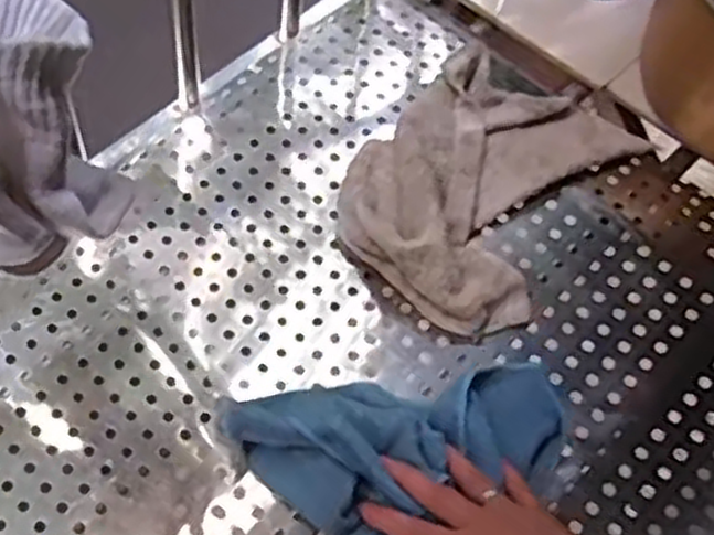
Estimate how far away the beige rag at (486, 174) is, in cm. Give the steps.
Opposite edges: (570, 96), (417, 311)
Real span ≈ 19.8 cm
Span in pixels = sqrt((570 - 417)^2 + (311 - 96)^2) = 264 px
Focal length ≈ 870 px
Distance from the camera = focal length * real span / span in pixels = 870 * 19.8 / 264 = 65.2 cm
